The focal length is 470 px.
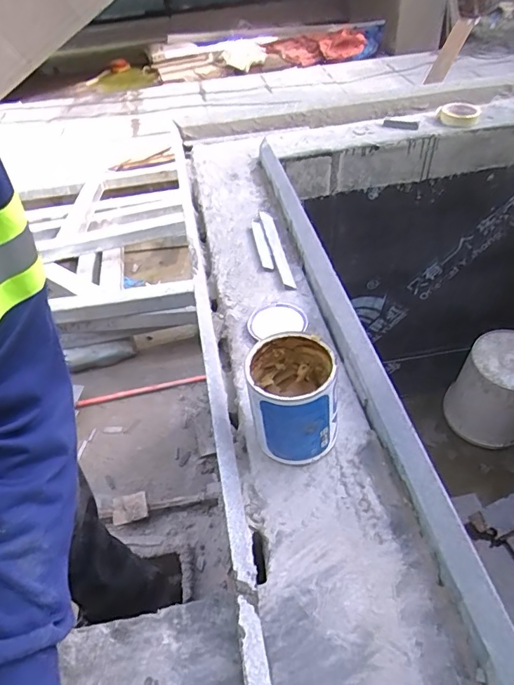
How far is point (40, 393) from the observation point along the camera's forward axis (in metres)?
0.317

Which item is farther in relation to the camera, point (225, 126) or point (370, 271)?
point (370, 271)

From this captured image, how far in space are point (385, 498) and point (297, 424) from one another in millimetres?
132

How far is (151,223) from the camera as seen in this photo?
2.615 m

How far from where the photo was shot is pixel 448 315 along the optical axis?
182.2 cm

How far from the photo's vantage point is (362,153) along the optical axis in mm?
1231

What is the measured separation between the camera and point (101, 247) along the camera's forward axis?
247.6 cm

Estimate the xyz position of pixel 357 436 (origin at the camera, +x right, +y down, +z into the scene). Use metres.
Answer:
(0.124, 0.116, 0.580)

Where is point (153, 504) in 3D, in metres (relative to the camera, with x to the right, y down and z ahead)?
(-0.293, 0.459, 1.331)

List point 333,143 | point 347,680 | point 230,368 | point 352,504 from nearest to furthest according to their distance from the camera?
point 347,680
point 352,504
point 230,368
point 333,143

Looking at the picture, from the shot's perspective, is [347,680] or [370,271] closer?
[347,680]

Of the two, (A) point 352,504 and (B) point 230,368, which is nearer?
(A) point 352,504

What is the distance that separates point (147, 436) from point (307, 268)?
1.376m

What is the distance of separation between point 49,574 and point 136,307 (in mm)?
1835

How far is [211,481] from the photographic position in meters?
1.771

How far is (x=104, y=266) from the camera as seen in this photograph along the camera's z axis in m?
2.343

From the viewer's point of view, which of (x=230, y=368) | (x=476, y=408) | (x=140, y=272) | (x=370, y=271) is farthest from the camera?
(x=140, y=272)

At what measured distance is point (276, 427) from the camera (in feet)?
1.709

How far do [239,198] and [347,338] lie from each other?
501 mm

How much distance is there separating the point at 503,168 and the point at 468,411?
2.873ft

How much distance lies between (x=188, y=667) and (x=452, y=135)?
1375 millimetres

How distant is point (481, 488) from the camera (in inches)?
70.21

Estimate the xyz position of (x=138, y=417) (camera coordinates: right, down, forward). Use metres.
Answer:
(-0.515, 0.329, 2.051)
